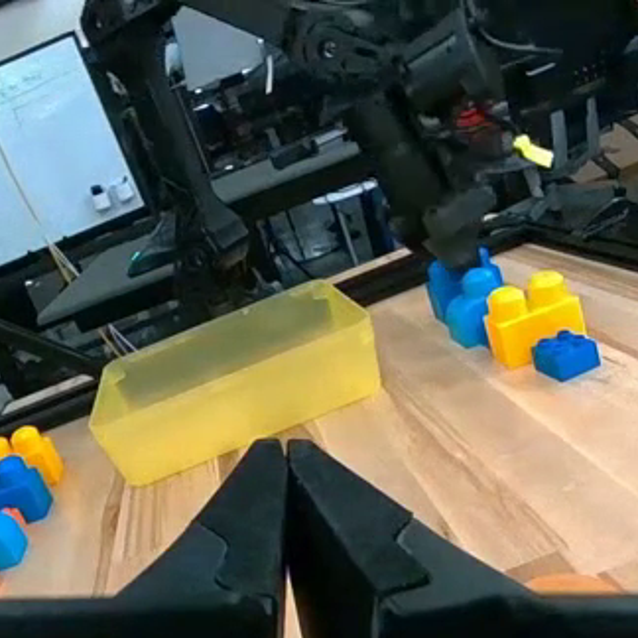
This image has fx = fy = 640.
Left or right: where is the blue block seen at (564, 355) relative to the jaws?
right
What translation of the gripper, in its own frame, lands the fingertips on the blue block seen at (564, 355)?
Right by 227mm; down by 102mm; forward by 329mm
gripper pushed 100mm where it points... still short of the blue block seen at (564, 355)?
Yes
